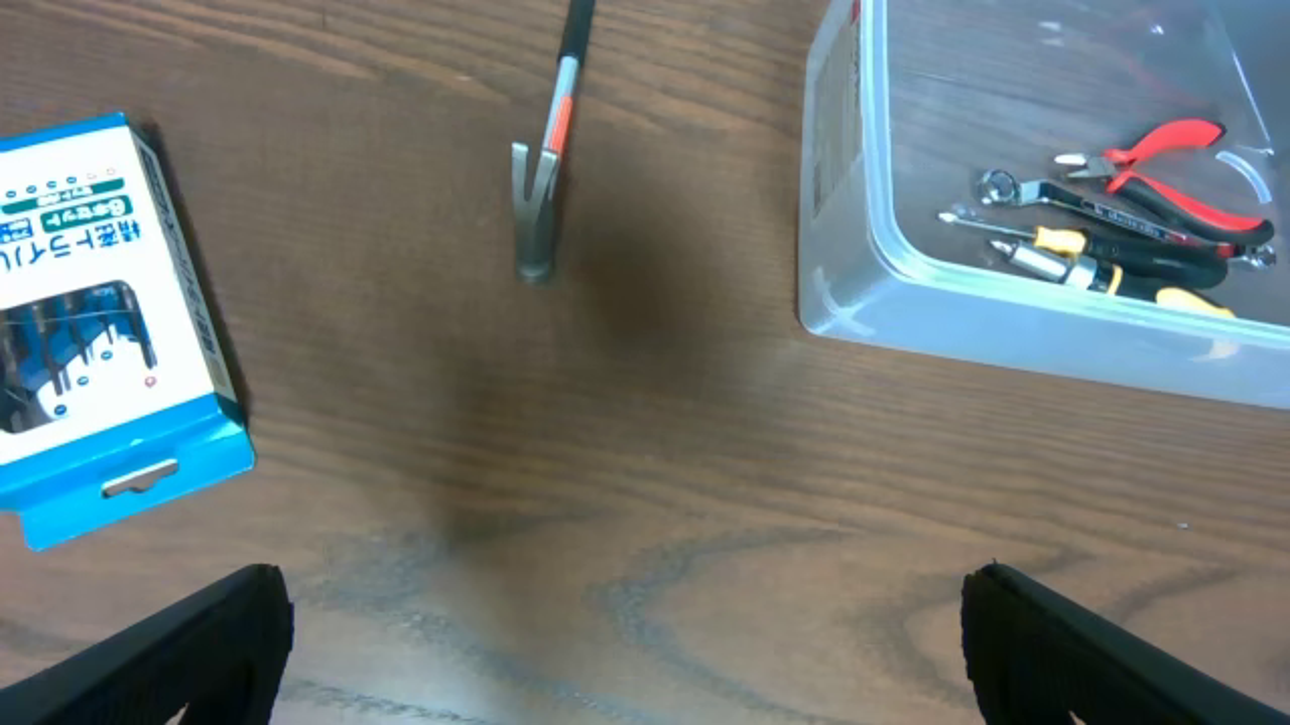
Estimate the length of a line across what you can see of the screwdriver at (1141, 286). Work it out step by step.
Physical span ≈ 11.7 cm
Opposite edges: (998, 251), (1219, 306)
Span in pixels = √((1219 − 998)² + (306 − 251)²) = 228 px
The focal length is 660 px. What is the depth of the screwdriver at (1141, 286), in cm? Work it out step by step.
Distance = focal length × physical span ÷ span in pixels = 660 × 11.7 ÷ 228 = 33.9 cm
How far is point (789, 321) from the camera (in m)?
0.298
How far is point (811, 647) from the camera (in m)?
0.260
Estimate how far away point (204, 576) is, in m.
0.232
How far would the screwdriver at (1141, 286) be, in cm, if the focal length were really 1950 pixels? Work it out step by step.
Distance = focal length × physical span ÷ span in pixels = 1950 × 11.7 ÷ 228 = 100.1 cm
